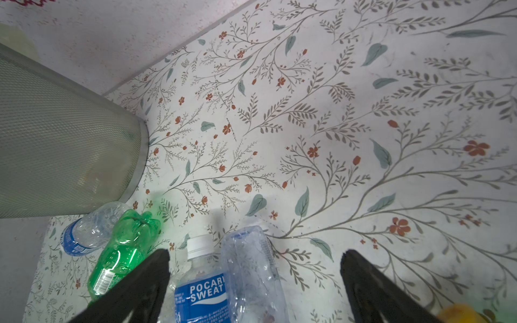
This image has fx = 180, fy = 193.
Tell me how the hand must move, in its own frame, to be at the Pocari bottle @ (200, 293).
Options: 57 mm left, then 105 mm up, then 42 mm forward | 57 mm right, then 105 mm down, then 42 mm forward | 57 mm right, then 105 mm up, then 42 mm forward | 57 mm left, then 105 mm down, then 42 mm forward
57 mm left, then 105 mm down, then 42 mm forward
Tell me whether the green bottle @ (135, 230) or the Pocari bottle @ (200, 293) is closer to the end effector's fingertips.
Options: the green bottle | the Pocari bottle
the Pocari bottle
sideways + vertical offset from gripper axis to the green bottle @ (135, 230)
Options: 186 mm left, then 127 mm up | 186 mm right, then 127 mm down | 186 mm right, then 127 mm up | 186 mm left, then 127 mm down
186 mm left, then 127 mm down
